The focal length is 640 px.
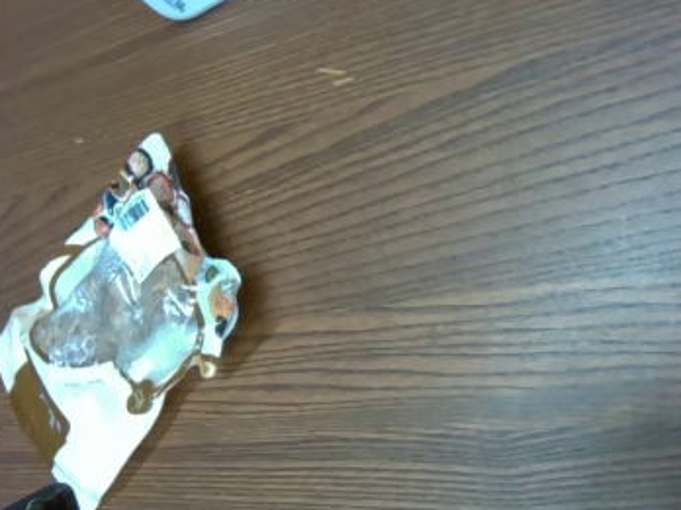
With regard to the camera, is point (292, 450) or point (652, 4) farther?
point (292, 450)

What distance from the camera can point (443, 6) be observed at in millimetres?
364

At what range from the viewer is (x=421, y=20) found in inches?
14.53

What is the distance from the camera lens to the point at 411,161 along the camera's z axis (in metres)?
0.361

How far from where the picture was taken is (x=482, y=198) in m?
0.340

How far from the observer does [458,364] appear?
334 mm

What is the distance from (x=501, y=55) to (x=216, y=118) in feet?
0.623

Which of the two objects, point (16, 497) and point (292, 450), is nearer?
point (292, 450)

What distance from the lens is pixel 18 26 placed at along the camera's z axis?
53.2cm

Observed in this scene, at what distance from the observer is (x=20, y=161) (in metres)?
0.513

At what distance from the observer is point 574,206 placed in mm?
317

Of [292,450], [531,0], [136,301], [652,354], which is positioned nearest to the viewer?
[652,354]

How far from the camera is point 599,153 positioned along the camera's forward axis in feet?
1.032

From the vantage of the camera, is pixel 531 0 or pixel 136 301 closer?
pixel 531 0

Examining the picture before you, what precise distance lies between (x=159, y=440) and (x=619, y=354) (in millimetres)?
291

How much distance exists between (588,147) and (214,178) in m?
0.234

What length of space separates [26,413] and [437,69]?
36.5cm

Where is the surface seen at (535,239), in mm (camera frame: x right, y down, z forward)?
(101, -8, 324)

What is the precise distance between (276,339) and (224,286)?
4.6 centimetres

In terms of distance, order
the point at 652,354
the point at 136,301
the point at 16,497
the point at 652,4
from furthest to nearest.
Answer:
the point at 16,497
the point at 136,301
the point at 652,4
the point at 652,354

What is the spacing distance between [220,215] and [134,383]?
0.120 meters

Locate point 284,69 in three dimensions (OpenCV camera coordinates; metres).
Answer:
(-0.034, -0.117, 0.409)

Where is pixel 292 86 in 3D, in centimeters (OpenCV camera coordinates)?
(-2.9, -10.4, 40.4)
